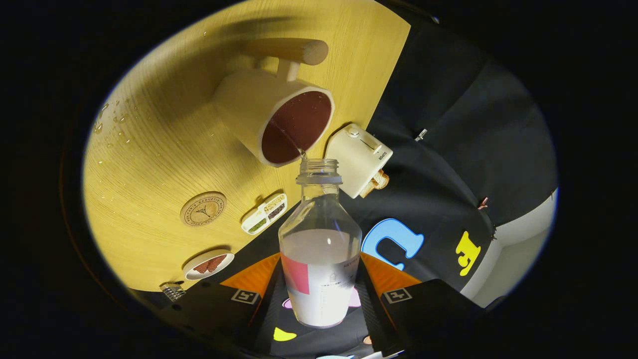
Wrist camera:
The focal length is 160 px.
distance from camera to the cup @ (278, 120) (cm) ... 14.2
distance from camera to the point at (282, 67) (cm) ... 7.2
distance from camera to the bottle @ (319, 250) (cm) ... 9.4
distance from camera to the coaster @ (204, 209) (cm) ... 21.3
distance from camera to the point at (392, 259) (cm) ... 63.2
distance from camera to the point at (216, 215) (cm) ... 25.3
